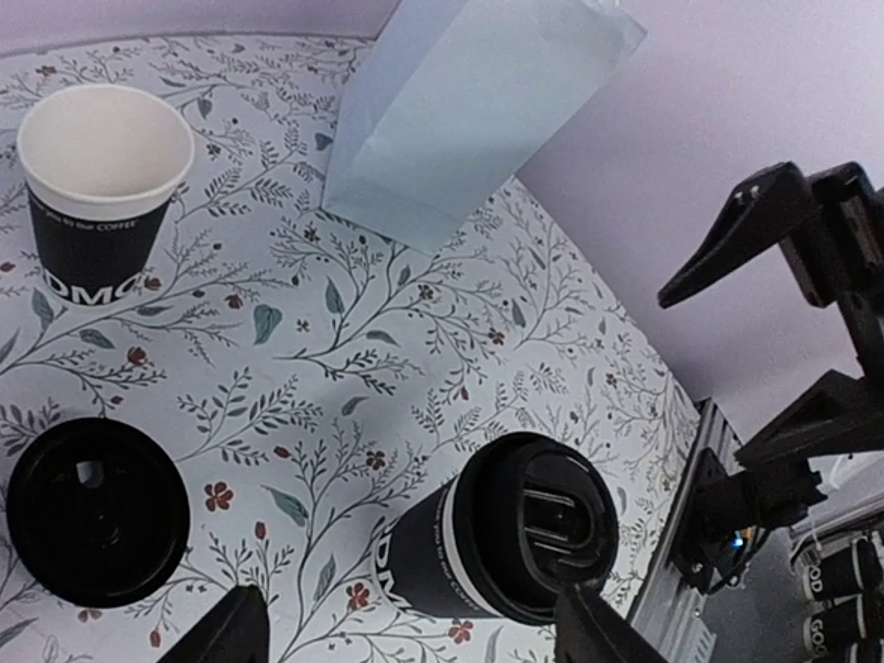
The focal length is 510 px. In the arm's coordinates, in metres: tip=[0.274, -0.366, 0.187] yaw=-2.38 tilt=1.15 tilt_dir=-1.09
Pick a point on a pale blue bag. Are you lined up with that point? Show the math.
Pale blue bag: at (459, 113)
Where the gripper would land if it went straight down: (222, 637)
Gap right in the image ≈ 0.063 m
Gap up in the image ≈ 0.320 m
Image right, in the arm's axes = (cos(yaw), sin(yaw)) = (cos(-2.38), sin(-2.38)) = (-0.724, -0.690)
Image up, in the arm's axes = (-sin(yaw), cos(yaw)) = (0.690, -0.724)
Move = gap right * image right + gap up * image up = 0.063 * (-0.724, -0.690) + 0.320 * (0.690, -0.724) = (0.175, -0.275) m
Goal = tip + move = (0.274, -0.366) + (0.175, -0.275) = (0.449, -0.641) m
Distance to move = sqrt(0.175^2 + (-0.275)^2) = 0.326 m
Lined up (within 0.02 m)? 0.326 >= 0.02, so no
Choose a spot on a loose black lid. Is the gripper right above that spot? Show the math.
Loose black lid: at (96, 511)
Where the gripper would land if it went straight down: (222, 637)
Gap right in the image ≈ -0.074 m
Gap up in the image ≈ 0.048 m
Image right, in the arm's axes = (cos(yaw), sin(yaw)) = (cos(-2.38), sin(-2.38)) = (-0.724, -0.690)
Image up, in the arm's axes = (-sin(yaw), cos(yaw)) = (0.690, -0.724)
Move = gap right * image right + gap up * image up = -0.074 * (-0.724, -0.690) + 0.048 * (0.690, -0.724) = (0.087, 0.016) m
Goal = tip + move = (0.274, -0.366) + (0.087, 0.016) = (0.361, -0.350) m
Distance to move = sqrt(0.087^2 + 0.016^2) = 0.088 m
Lined up (within 0.02 m)? 0.088 >= 0.02, so no
